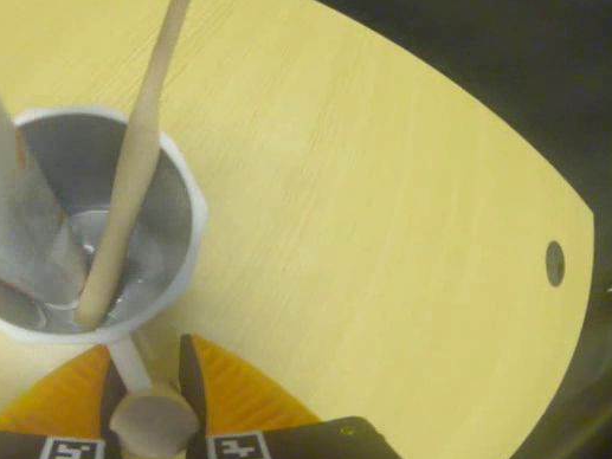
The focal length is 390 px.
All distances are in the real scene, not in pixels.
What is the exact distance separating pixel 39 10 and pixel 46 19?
1.7cm

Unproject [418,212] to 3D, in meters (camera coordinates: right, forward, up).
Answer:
(0.086, 0.279, 0.011)

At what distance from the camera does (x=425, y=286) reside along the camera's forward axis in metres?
0.26

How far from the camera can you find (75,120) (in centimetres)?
10.1

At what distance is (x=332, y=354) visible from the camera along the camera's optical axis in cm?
21.9

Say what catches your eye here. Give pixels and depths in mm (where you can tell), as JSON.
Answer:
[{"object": "white cup", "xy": [71, 231]}, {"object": "pale toothbrush", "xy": [148, 114], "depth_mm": 98}]

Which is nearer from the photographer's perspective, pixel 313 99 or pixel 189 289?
pixel 189 289

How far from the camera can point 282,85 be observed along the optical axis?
26.4cm

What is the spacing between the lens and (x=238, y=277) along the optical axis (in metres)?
0.21

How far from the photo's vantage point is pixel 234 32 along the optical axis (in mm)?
266

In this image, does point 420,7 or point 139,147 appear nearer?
point 139,147

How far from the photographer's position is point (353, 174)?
0.26 metres

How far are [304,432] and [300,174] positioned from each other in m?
0.19

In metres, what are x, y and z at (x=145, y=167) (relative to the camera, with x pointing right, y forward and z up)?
(-0.046, 0.100, 0.020)

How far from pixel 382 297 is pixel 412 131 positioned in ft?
0.51

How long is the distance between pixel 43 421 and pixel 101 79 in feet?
0.76

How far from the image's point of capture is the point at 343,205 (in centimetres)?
25.2

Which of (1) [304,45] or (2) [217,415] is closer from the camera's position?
(2) [217,415]
